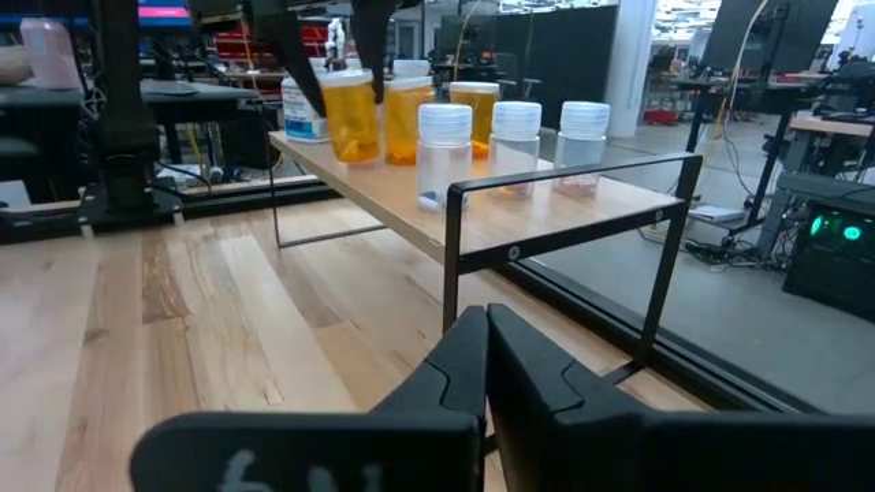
Quick check: width of the white cap at column 445, row 118? In cm, please. No need to be exact. Say it as you would aloud. -> Three centimetres
What depth does the camera see the white cap at column 445, row 118 at? In cm, please. No need to be exact. Say it as you would aloud. -> Twenty-six centimetres
